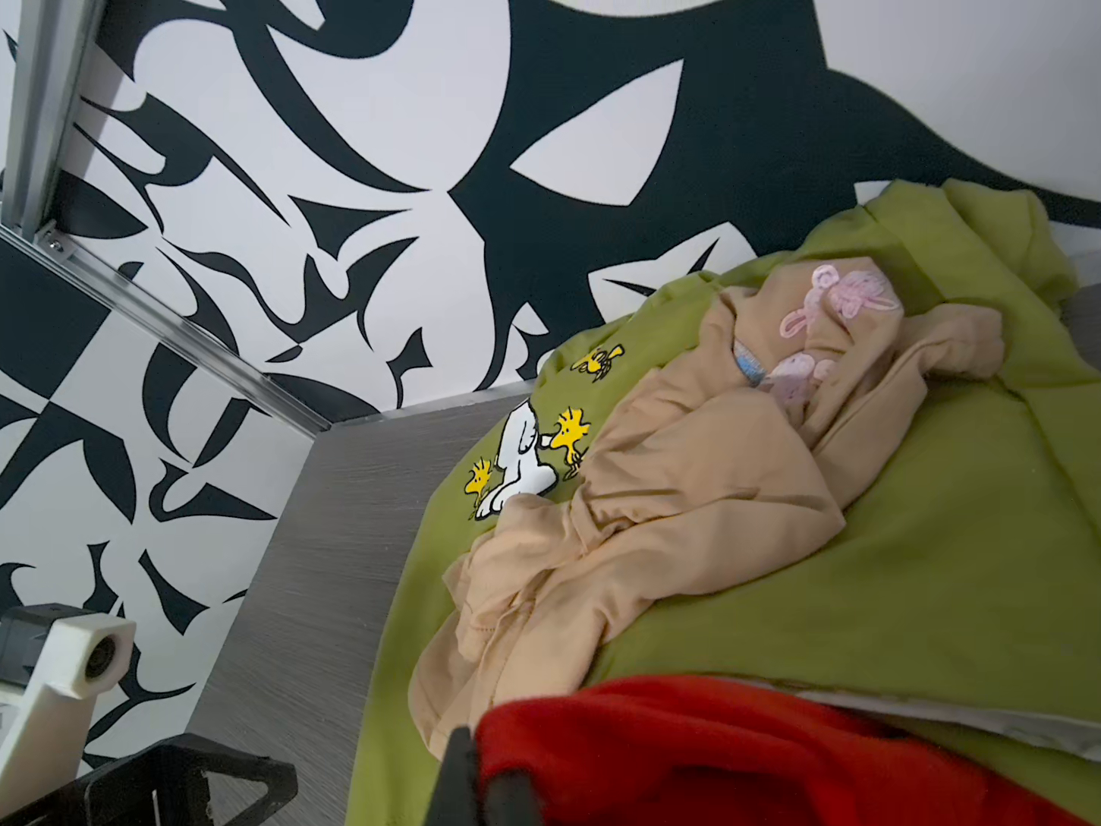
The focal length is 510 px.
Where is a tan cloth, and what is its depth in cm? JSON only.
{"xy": [729, 463], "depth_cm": 22.4}
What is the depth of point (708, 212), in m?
0.321
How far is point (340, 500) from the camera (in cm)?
62.8
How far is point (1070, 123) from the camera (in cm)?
22.3
